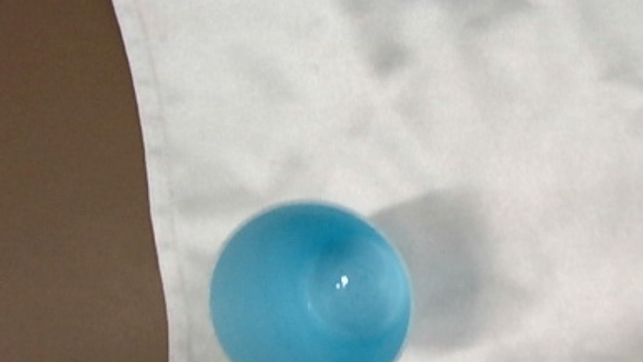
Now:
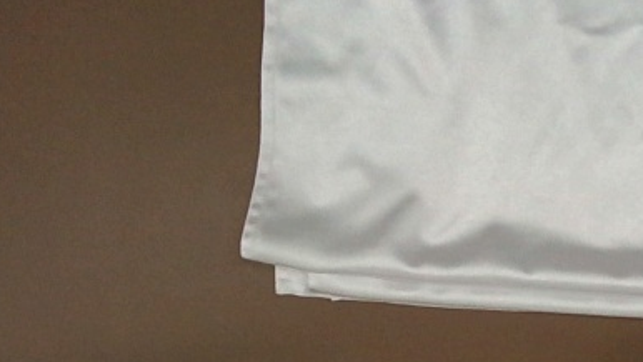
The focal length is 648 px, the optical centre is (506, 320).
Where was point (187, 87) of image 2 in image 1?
[39, 256]
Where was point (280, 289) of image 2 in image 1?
out of view
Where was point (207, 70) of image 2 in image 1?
[66, 227]
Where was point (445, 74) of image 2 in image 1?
[438, 181]
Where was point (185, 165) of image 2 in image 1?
out of view
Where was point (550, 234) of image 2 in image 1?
out of view
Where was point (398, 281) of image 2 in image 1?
out of view
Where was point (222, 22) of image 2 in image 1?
[78, 150]
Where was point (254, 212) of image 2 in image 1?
out of view
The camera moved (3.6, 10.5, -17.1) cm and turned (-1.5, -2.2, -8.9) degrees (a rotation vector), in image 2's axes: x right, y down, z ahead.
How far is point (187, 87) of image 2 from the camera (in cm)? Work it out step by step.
In image 1: (39, 256)
Lens distortion: small
With the camera's turn undone = (39, 256) rotated by (1.5, 2.2, 8.9) degrees = (90, 173)
Disparity in x = 90 - 187 = -97 px
Pixels from centre = 90 - 506 = -416 px
Depth = (focal length * move right - pixels from centre * move ahead) / disparity = (648 * 3.6 - (-416) * (-17.1)) / (-97) = (2332.8 - 7113.6) / (-97) = -4780.8 / (-97) = 49.3 cm
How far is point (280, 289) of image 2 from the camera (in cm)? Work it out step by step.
In image 1: out of view, so can't triangulate
Depth ≈ 51.0 cm
